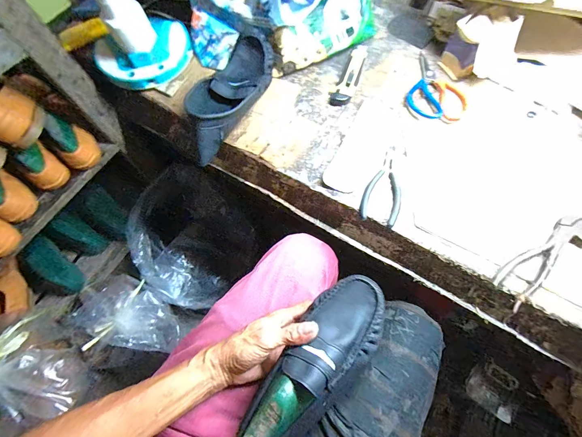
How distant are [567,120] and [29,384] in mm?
1106

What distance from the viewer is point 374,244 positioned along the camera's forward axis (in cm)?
47.6

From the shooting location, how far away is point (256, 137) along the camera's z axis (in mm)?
512

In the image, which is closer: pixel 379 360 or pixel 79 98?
pixel 379 360

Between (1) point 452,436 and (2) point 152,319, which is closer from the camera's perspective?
(2) point 152,319

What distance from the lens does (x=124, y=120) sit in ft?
2.150

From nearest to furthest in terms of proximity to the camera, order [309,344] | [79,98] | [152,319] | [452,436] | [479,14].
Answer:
[309,344]
[479,14]
[79,98]
[152,319]
[452,436]

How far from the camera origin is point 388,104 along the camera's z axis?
530 millimetres

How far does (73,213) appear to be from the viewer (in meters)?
0.820

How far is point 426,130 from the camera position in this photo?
50.2 cm

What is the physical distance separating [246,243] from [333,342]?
51.4 centimetres

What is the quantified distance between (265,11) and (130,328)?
0.712 meters

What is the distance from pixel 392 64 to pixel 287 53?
21.6 centimetres

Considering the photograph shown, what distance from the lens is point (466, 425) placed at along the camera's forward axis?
745 mm

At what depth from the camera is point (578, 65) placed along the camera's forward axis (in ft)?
1.706

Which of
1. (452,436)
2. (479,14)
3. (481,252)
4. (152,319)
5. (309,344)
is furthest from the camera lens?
(452,436)

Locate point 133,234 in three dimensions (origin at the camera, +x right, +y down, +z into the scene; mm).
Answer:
(-464, 47, 838)

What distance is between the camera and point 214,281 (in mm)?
807

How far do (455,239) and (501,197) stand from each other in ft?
0.358

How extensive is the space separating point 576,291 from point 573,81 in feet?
1.284

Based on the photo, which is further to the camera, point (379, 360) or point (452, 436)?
point (452, 436)

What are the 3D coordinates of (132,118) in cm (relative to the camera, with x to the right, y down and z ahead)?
(-36.8, -23.1, 66.0)

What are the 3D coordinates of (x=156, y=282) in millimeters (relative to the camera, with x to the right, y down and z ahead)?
(-393, 186, 833)
